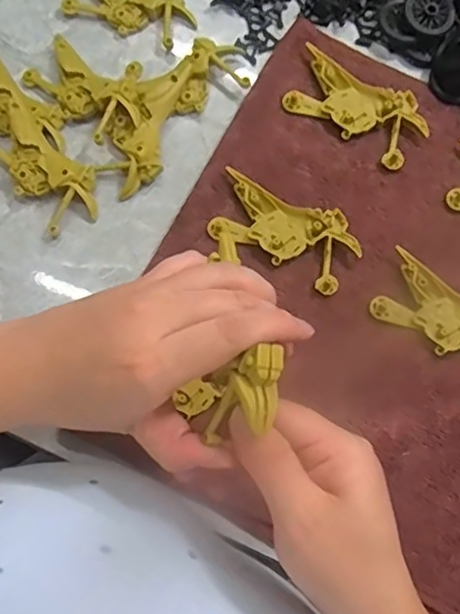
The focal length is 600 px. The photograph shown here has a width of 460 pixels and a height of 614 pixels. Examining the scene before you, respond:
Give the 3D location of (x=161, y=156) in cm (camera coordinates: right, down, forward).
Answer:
(-4.9, -10.7, 43.9)

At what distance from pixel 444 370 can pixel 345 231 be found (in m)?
0.114

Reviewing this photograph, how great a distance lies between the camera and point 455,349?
38.4 cm

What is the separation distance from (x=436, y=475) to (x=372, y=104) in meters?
0.262

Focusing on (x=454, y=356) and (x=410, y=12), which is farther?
(x=410, y=12)

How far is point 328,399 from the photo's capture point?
15.12 inches

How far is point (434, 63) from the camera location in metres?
0.452

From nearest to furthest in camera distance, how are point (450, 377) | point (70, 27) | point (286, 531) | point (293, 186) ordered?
point (286, 531)
point (450, 377)
point (293, 186)
point (70, 27)

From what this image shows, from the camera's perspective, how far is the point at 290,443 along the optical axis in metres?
0.265

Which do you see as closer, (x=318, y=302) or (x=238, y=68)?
(x=318, y=302)

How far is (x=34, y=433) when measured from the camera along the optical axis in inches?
15.10

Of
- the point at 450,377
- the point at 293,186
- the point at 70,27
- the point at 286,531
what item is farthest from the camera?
the point at 70,27

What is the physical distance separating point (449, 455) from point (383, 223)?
16.4 centimetres

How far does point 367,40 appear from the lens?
18.55 inches

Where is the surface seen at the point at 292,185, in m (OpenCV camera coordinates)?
(0.044, -0.085, 0.431)

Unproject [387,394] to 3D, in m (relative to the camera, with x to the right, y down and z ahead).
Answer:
(0.103, 0.058, 0.384)

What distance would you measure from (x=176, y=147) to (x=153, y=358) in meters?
0.246

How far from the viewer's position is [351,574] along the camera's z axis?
0.241 metres

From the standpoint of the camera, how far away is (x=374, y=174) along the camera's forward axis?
43.3 centimetres

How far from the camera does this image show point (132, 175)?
43.0cm

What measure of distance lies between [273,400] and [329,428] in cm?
3.1

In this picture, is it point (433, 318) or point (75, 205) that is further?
point (75, 205)

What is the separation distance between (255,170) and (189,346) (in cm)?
21.8
